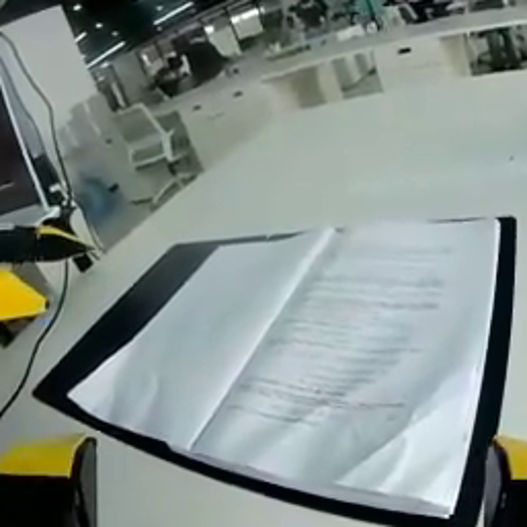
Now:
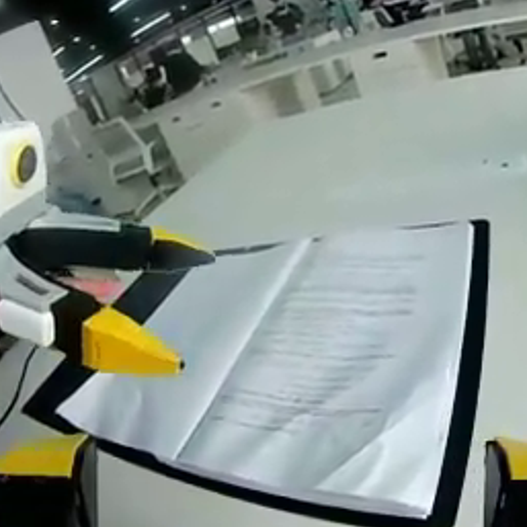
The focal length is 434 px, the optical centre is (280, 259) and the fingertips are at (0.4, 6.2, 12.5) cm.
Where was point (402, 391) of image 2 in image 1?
[428, 386]
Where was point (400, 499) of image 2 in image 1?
[423, 497]
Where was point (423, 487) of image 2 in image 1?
[447, 485]
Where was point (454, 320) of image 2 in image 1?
[480, 316]
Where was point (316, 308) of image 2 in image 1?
[340, 299]
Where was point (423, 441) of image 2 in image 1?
[448, 439]
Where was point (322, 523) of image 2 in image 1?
[341, 520]
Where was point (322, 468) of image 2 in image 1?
[343, 463]
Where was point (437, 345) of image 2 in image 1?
[463, 340]
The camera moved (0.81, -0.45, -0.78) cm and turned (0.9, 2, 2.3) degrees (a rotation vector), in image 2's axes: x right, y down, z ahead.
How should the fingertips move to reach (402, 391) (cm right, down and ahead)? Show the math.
Match in image 1: (428, 386)
Lens distortion: too large to triangulate
Depth by eye ~ 26.6 cm
Right of the camera ~ 8.0 cm
Down from the camera ~ 8.6 cm
Offset = (right, down, depth) - fingertips = (8.0, 8.6, 26.6) - (0.4, 6.2, 12.5) = (7.6, 2.4, 14.1) cm
Between the fingers? no
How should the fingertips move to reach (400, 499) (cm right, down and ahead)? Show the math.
Match in image 1: (423, 497)
Lens distortion: too large to triangulate
Depth by eye ~ 20.4 cm
Right of the camera ~ 6.5 cm
Down from the camera ~ 13.1 cm
Offset = (right, down, depth) - fingertips = (6.5, 13.1, 20.4) - (0.4, 6.2, 12.5) = (6.1, 6.9, 7.9) cm
Between the fingers? no
